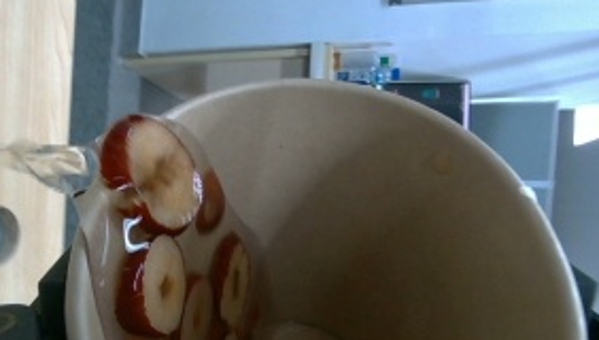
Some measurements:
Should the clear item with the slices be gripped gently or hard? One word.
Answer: Gently
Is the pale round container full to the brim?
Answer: No, most of its inside looks empty.
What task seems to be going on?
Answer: Something clear holding or showing red-skinned slices seems to be being moved at a large pale round container.
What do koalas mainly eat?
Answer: Koalas mainly eat eucalyptus leaves.
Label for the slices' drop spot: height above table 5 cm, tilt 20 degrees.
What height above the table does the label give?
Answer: The label gives a height of 5 cm above the table.
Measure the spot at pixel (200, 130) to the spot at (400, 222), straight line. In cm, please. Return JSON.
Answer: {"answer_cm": 4.8}
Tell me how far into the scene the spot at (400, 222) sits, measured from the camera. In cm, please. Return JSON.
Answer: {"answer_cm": 10.3}
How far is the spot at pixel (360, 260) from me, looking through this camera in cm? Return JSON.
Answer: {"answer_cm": 11.9}
